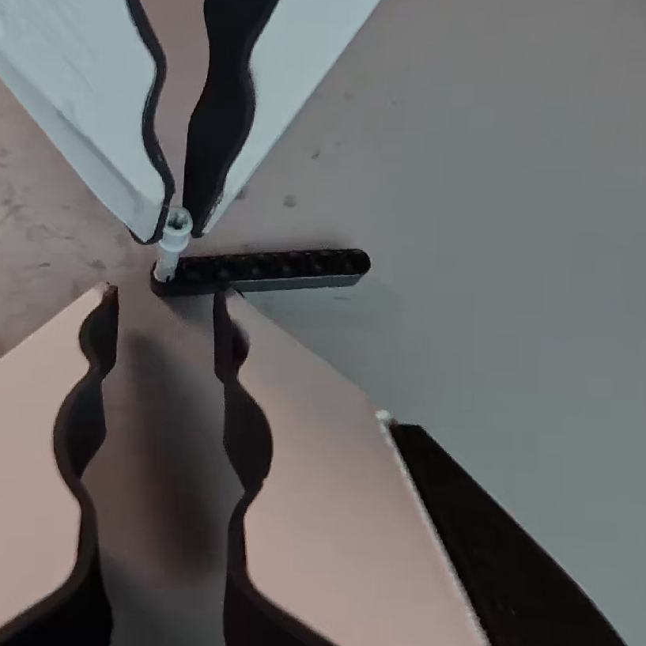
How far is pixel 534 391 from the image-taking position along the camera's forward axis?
180mm

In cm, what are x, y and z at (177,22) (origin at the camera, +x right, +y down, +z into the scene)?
(-4.4, -8.6, 18.5)

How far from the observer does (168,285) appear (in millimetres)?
156

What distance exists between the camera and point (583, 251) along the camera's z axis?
7.78 inches

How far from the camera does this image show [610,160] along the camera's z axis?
21.0 centimetres

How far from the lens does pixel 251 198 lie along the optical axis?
0.17 m

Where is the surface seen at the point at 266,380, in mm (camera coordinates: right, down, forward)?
(-10, 10, 105)

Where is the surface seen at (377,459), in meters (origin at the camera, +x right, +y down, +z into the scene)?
(0.006, 0.019, 0.093)

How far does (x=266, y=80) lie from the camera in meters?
0.10

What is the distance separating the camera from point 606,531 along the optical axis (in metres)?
0.17

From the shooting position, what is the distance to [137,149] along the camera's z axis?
0.10 m

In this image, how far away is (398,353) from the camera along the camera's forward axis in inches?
6.81
